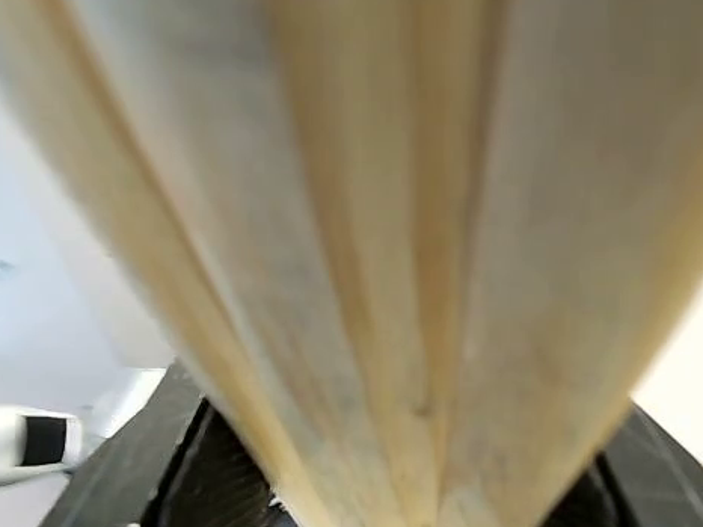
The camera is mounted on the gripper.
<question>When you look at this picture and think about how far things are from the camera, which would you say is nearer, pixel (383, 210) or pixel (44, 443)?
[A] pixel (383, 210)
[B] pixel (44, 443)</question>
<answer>A</answer>
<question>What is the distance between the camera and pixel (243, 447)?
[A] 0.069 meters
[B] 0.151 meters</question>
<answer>A</answer>
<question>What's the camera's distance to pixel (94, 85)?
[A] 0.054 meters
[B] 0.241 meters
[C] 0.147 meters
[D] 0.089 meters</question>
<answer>A</answer>
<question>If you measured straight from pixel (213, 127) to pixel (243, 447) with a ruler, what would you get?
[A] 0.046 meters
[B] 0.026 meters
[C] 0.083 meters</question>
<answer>A</answer>
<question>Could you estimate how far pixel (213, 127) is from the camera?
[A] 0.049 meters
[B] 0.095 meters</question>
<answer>A</answer>
